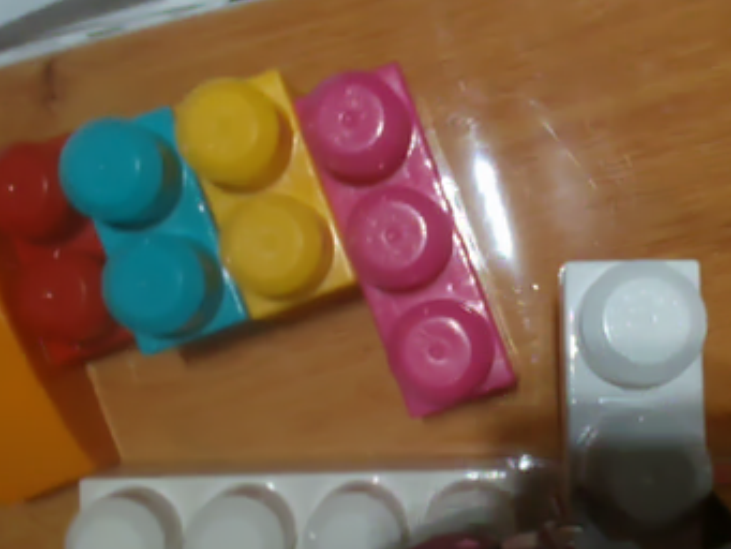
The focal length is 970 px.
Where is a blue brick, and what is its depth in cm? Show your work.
Pixel: (131, 185)
Edges: (103, 246), (206, 208)
Size in the image = √((206 − 103)² + (246 − 208)²) = 110 px
Actual size ≈ 3.0 cm
Distance = focal length × actual size ÷ size in the image = 970 × 3.0 ÷ 110 = 26.5 cm
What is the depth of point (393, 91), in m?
0.261
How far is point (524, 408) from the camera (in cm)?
29.8
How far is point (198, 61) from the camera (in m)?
0.303
